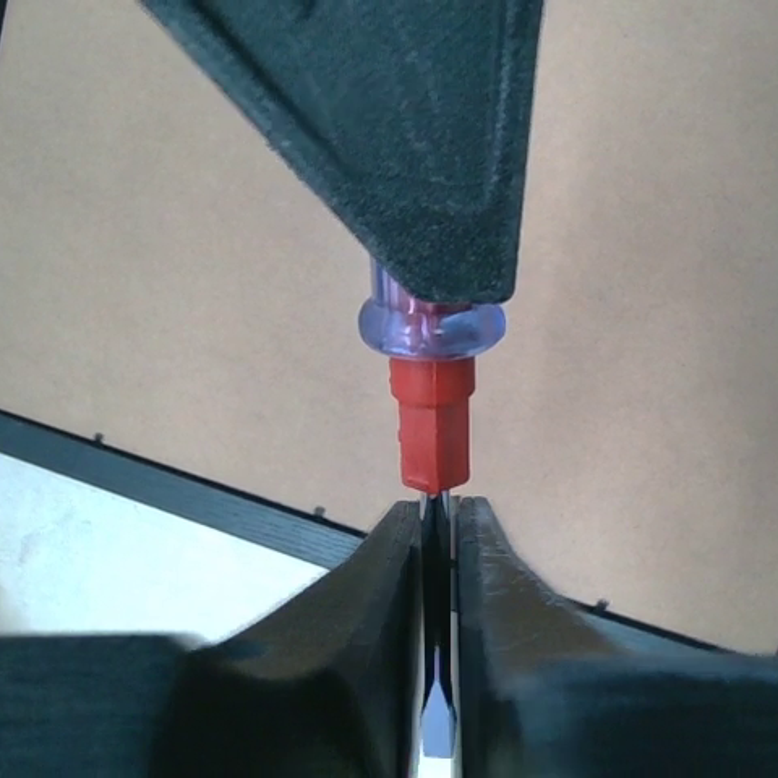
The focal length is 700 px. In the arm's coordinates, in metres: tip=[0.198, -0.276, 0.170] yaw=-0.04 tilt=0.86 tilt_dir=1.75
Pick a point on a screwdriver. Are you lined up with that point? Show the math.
Screwdriver: at (428, 336)
Spot straight below the gripper: (538, 458)
Gap right in the picture ≈ 0.013 m, ignoring height (the point only appears left of the landing spot because of the viewpoint)
Gap up in the picture ≈ 0.034 m
Picture right, in the arm's axes = (cos(yaw), sin(yaw)) = (cos(-0.04), sin(-0.04)) = (0.999, -0.040)
Picture up, in the arm's axes = (-sin(yaw), cos(yaw)) = (0.040, 0.999)
Move = gap right × picture right + gap up × picture up = 0.013 × (0.999, -0.040) + 0.034 × (0.040, 0.999) = (0.014, 0.033) m
New position = tip + move = (0.198, -0.276) + (0.014, 0.033) = (0.212, -0.243) m
Length of the move = √(0.014² + 0.033²) = 0.036 m
Lined up (within 0.02 m)? 0.036 ≥ 0.02, so no
